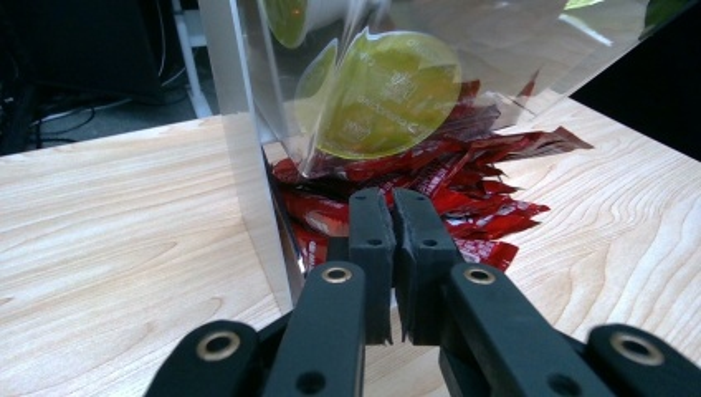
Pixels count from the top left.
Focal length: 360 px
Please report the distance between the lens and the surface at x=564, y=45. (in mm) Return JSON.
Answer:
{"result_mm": 114}
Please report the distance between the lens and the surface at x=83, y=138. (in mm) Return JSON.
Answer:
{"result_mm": 1425}
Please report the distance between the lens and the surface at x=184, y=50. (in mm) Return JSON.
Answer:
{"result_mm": 1523}
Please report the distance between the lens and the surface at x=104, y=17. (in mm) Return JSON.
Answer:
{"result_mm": 1264}
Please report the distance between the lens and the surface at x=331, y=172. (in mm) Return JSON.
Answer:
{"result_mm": 138}
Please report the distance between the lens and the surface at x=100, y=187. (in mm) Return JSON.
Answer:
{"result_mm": 305}
